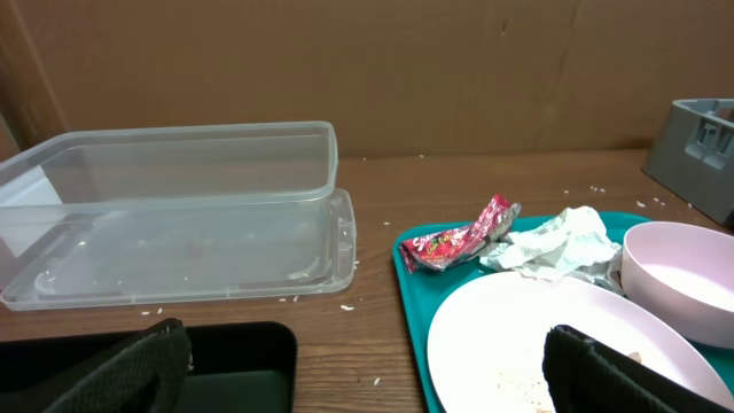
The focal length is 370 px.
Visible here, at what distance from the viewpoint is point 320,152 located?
16.98 inches

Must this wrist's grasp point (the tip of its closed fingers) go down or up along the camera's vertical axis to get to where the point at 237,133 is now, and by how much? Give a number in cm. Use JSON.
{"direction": "up", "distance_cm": 11.9}

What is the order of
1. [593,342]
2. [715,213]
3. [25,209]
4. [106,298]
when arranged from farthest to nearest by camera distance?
[715,213]
[106,298]
[25,209]
[593,342]

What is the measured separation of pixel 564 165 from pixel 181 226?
1.784 feet

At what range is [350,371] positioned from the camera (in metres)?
0.28

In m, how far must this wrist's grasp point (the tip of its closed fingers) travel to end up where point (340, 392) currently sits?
0.19

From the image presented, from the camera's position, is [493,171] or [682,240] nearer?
[682,240]

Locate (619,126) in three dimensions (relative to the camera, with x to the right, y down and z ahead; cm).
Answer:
(42.2, -13.6, 61.9)

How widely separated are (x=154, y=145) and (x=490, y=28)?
1.541 ft

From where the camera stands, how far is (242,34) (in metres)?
0.52

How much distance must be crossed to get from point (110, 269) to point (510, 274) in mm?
382

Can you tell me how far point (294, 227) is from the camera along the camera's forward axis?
333mm

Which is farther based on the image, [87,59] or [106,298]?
[87,59]

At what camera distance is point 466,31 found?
1.729 feet

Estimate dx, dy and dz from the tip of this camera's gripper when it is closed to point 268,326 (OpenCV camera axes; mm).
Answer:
(-67, 48, 161)

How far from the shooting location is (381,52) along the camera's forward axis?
0.54m

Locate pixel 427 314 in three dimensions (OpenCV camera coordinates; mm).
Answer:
(50, 91, 317)

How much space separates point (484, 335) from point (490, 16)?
1.447 ft

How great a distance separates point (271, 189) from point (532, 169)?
0.39 metres

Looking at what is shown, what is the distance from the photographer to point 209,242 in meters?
0.37

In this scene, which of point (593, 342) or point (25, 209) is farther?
point (25, 209)

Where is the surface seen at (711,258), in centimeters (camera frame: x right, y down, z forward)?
(31.1, 4.6, 33.3)

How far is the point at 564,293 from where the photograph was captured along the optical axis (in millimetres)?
318

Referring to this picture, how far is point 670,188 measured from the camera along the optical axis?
1.696ft

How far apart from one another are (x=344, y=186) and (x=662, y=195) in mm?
435

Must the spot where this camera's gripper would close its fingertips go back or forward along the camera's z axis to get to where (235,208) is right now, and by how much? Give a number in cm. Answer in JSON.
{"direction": "forward", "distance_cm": 18.7}

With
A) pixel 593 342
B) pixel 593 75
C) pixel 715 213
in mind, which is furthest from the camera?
pixel 593 75
